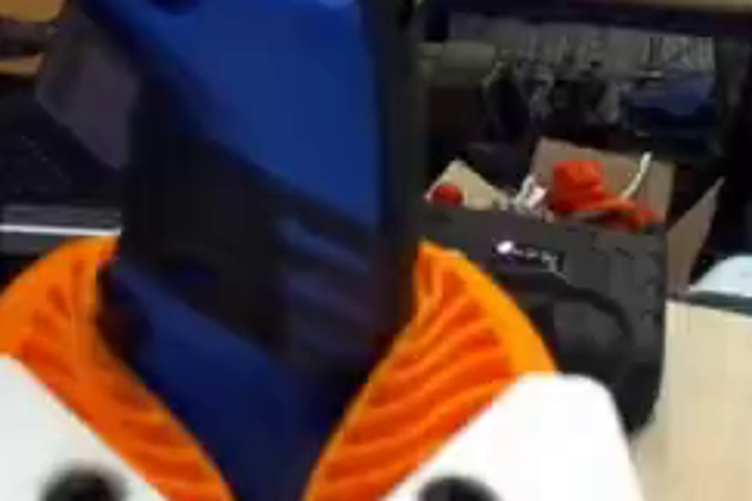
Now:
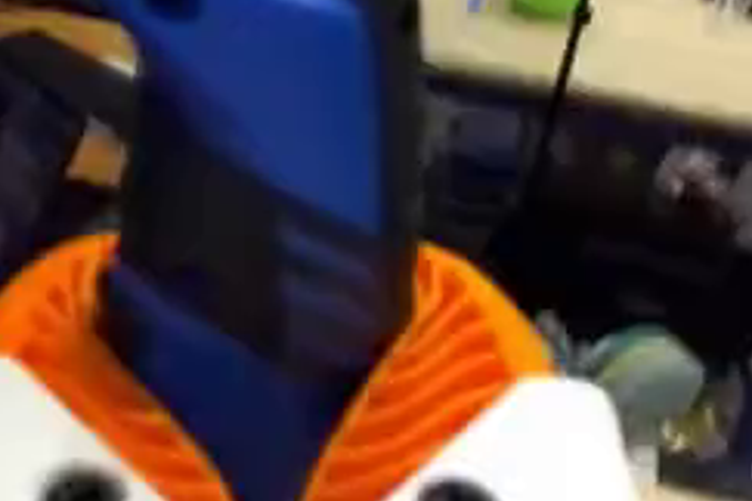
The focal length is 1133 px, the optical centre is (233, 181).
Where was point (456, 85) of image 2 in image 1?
[648, 12]
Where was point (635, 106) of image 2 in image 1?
out of view
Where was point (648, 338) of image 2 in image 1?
out of view
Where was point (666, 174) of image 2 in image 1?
out of view
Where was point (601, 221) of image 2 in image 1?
out of view
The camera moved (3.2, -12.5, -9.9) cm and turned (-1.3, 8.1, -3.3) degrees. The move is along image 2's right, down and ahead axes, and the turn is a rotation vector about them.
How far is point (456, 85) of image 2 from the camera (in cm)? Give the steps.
Match in image 1: (648, 12)
Lens distortion: small
With the camera's turn undone = (648, 12) rotated by (1.3, -8.1, 3.3) degrees = (485, 12)
Disparity in y = 12 − 85 = -73 px
Pixels from centre = 12 − 181 = -169 px
Depth = (focal length × move down − pixels from centre × move ahead) / disparity = (1133 × (-12.5) − (-169) × (-9.9)) / (-73) = (-14162.5 − 1673.1) / (-73) = -15835.6 / (-73) = 216.9 cm
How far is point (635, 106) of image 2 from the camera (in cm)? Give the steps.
Match in image 1: out of view, so can't triangulate
Estimated depth ≈ 213.0 cm
